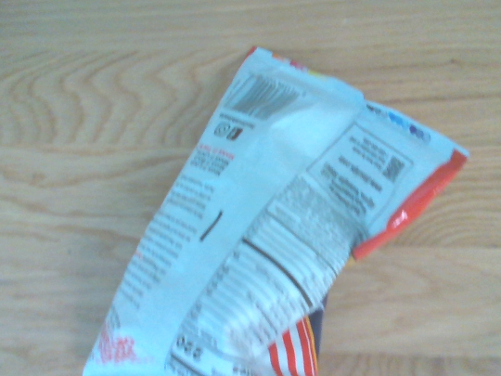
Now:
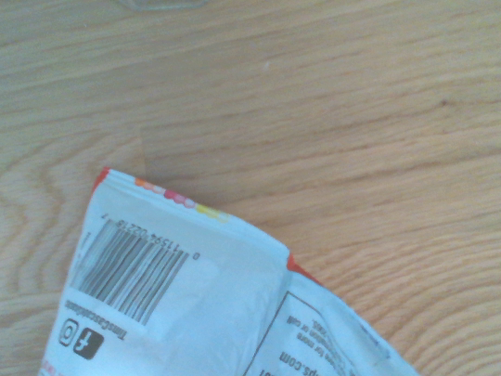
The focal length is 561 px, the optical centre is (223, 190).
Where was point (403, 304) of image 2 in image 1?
hidden
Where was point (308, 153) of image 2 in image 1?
[363, 81]
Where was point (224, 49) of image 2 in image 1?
[319, 8]
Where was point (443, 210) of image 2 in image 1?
[443, 127]
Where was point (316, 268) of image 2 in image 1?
hidden
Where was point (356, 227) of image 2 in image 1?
hidden
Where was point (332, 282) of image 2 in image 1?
hidden
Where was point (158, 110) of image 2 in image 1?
[270, 41]
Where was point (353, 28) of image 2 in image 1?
[403, 6]
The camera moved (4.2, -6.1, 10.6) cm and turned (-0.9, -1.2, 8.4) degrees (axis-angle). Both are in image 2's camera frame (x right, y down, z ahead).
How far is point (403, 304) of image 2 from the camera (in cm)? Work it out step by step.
In image 1: hidden, so can't triangulate
Depth by eye ≈ 18.5 cm
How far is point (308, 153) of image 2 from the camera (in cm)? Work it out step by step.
In image 1: (363, 81)
Lens distortion: small
With the camera's turn undone = (363, 81) rotated by (0.9, 1.2, -8.4) degrees = (358, 51)
Parallax in y = 51 - 153 = -102 px
Pixels from centre = 51 - 190 = -139 px
Depth = (focal length * move down - pixels from centre * move ahead) / parallax = (561 * (-6.1) - (-139) * 10.6) / (-102) = (-3422.1 - (-1473.4)) / (-102) = -1948.7 / (-102) = 19.1 cm
